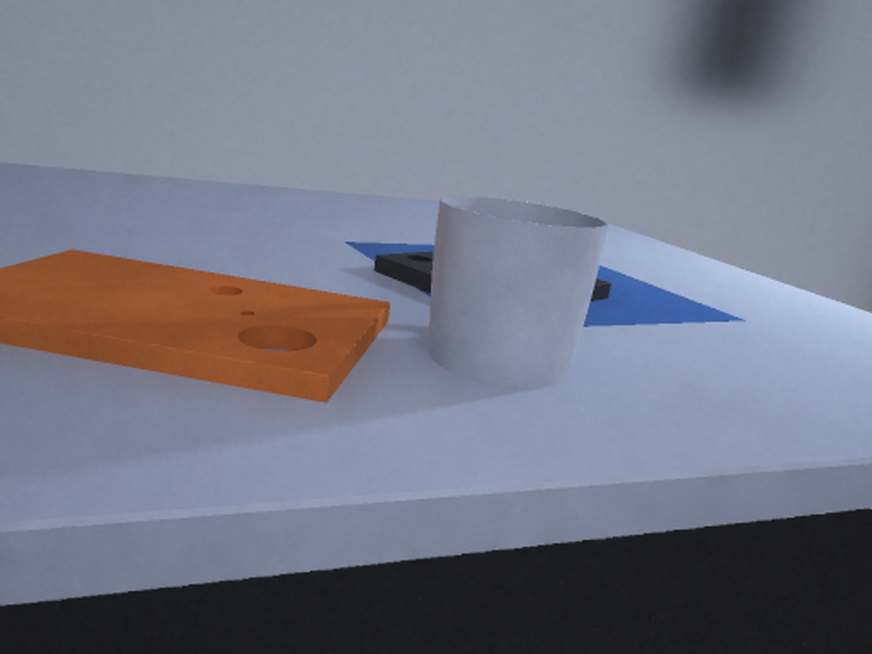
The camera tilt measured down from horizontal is 17°.
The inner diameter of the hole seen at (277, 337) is 39 millimeters.
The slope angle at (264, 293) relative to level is 0°.
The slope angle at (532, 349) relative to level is 84°.
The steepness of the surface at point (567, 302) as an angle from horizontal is 87°.
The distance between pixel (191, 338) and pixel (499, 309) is 150 millimeters.
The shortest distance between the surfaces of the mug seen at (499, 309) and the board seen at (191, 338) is 31 millimeters.
